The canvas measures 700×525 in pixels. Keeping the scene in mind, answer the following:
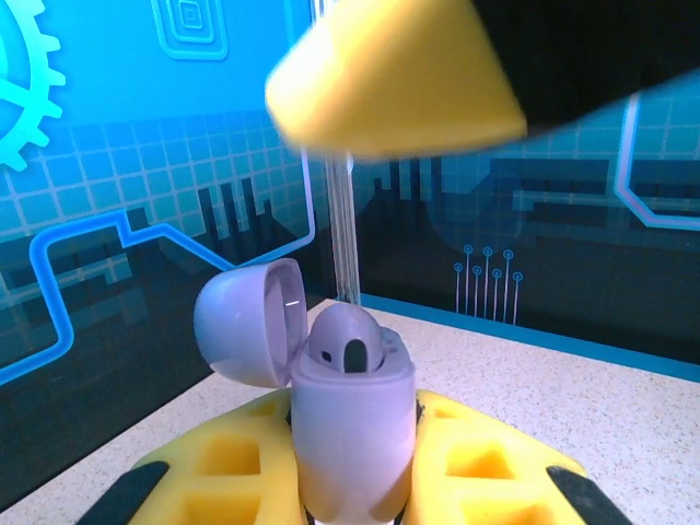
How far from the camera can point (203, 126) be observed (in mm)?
635

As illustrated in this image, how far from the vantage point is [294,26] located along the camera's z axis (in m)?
0.755

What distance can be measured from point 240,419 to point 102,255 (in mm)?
553

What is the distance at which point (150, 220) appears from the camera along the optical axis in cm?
58.6

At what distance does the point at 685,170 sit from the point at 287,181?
613 mm

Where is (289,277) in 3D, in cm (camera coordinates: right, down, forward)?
(-1.2, 0.3, 8.6)

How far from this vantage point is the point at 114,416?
575mm

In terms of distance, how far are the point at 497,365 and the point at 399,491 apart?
2.131 feet

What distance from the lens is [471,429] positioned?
0.073 metres

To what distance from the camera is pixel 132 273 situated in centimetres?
57.5

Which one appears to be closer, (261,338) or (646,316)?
(261,338)

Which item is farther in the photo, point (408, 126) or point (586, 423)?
point (586, 423)

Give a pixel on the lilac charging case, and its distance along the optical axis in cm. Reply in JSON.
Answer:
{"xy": [352, 429], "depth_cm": 5.9}

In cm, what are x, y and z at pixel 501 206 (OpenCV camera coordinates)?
(26.0, -9.5, 72.8)

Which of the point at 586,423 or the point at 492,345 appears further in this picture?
the point at 492,345

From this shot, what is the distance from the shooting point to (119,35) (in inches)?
20.56

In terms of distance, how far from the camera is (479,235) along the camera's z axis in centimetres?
76.9

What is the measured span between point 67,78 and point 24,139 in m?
0.087
